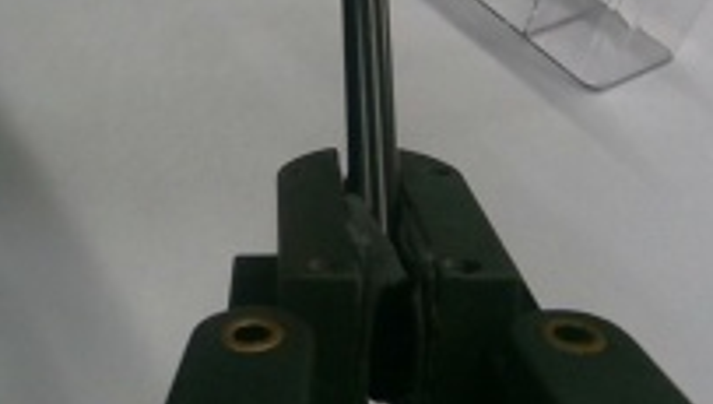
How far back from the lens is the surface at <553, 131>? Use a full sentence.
Relative to the camera, the surface at <553, 131> sits at a depth of 314 millimeters.

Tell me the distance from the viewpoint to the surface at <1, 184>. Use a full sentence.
The camera's distance to the surface at <1, 184> comes out to 253 millimeters.

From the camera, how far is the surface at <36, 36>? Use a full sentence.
The surface at <36, 36> sits 305 millimeters from the camera.

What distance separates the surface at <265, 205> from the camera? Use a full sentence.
Relative to the camera, the surface at <265, 205> sits at a depth of 267 millimeters.

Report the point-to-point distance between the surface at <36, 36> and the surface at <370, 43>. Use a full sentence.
In the real scene, the surface at <36, 36> and the surface at <370, 43> are separated by 241 millimeters, point to point.

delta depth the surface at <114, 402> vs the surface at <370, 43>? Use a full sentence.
From the viewpoint, the surface at <114, 402> is farther than the surface at <370, 43> by approximately 101 millimeters.

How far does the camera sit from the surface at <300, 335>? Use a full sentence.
The distance between the lens and the surface at <300, 335> is 73 millimeters.

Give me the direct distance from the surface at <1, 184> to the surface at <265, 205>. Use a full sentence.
The real-world distance between the surface at <1, 184> and the surface at <265, 205> is approximately 91 millimeters.

